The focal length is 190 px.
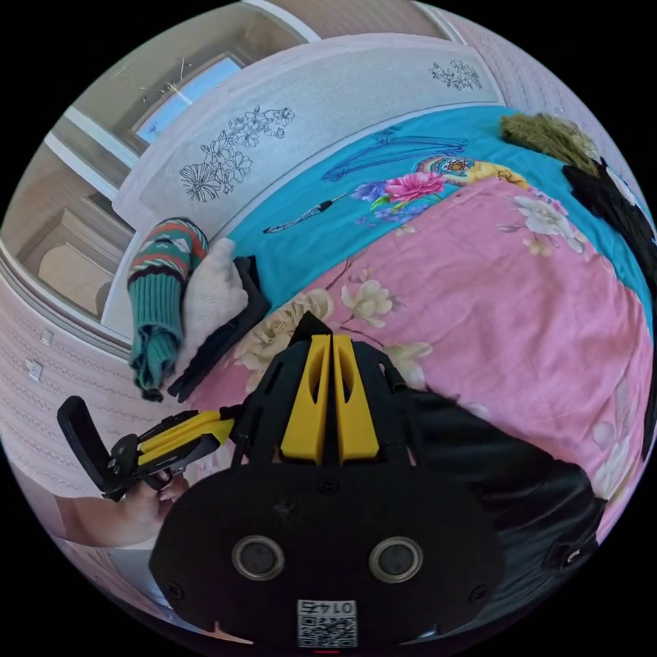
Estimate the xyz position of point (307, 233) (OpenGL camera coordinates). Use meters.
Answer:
(-0.049, 0.225, -0.385)

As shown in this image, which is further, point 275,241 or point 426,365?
point 275,241

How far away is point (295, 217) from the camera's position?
0.44m

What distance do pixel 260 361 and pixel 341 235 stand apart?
10.41 inches

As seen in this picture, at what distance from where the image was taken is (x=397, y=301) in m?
0.21

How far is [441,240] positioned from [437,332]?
0.14 meters

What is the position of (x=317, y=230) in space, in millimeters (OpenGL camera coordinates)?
(-27, 225, -375)

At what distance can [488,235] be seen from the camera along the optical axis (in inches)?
6.94

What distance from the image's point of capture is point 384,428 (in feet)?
0.21

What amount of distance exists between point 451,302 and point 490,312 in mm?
43

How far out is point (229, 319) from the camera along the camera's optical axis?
301 mm

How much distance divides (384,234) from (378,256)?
5.3 cm

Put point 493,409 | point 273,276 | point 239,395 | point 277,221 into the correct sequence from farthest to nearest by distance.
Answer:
point 277,221
point 273,276
point 239,395
point 493,409

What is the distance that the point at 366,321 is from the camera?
0.738ft

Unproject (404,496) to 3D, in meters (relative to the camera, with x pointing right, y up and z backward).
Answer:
(0.021, -0.045, -0.040)

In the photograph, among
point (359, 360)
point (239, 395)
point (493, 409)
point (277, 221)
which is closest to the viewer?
point (359, 360)

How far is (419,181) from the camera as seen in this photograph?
29.0cm

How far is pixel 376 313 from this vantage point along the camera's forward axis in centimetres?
22.2

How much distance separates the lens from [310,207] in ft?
1.40

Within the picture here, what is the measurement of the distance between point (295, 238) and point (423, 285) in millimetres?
312

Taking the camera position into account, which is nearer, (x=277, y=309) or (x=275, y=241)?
(x=277, y=309)

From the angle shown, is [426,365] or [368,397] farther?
[426,365]

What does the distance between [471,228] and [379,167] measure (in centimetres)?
34.5
